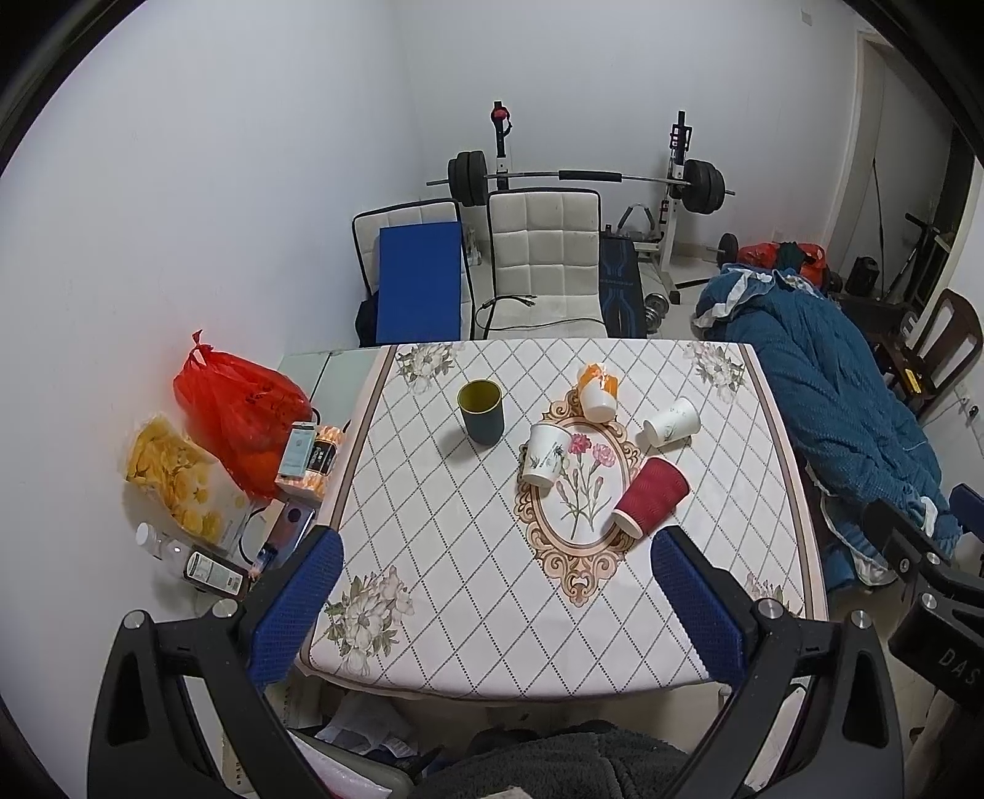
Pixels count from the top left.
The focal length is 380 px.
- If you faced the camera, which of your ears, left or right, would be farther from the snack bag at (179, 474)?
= left
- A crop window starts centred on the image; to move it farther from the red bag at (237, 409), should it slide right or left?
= right
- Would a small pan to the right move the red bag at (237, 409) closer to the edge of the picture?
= yes
